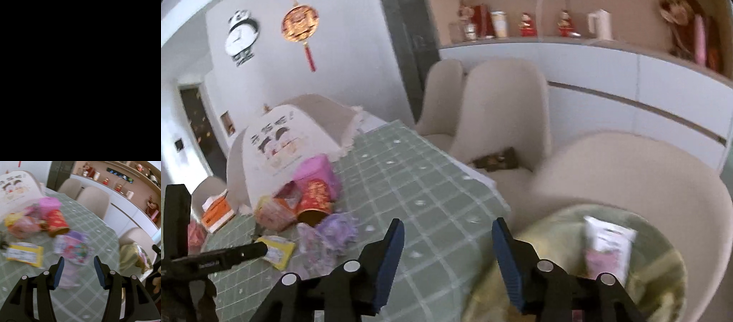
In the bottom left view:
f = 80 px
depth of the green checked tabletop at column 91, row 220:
40.5cm
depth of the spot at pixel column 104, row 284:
6.5cm
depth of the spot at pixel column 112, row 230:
41.6cm
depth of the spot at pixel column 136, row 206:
72.3cm
